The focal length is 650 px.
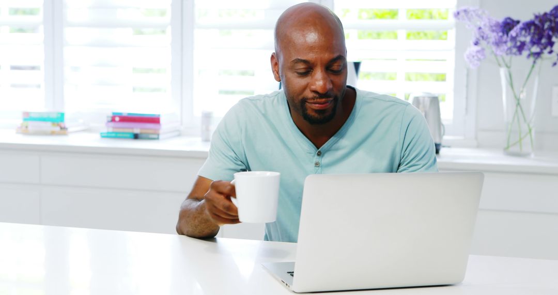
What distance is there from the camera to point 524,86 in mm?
2574

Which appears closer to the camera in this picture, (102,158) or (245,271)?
(245,271)

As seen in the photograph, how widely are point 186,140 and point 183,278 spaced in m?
1.84

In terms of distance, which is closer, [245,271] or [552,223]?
[245,271]

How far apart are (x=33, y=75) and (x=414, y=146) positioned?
233 centimetres

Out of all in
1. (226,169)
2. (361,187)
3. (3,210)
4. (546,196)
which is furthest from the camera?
(3,210)

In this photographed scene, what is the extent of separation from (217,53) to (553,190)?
5.19ft

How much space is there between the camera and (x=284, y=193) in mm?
1554

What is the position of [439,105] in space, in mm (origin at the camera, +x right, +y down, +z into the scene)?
(692, -181, 2787)

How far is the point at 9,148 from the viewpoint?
2717 mm

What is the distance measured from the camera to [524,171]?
2.28 metres

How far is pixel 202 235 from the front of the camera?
4.48 feet

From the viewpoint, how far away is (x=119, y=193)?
2645 mm

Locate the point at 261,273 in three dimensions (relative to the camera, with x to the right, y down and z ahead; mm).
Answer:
(-31, 215, 1113)

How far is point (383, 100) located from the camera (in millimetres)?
1581

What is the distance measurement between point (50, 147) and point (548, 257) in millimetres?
1981

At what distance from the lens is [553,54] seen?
2.71 metres

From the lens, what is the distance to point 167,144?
2717 millimetres

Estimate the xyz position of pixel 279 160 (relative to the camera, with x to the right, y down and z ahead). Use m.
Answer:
(0.00, 0.03, 1.56)

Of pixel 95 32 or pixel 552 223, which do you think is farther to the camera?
pixel 95 32

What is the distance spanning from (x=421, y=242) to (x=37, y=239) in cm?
77

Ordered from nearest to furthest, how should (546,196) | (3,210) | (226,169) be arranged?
(226,169) → (546,196) → (3,210)

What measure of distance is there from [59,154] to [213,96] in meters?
0.76
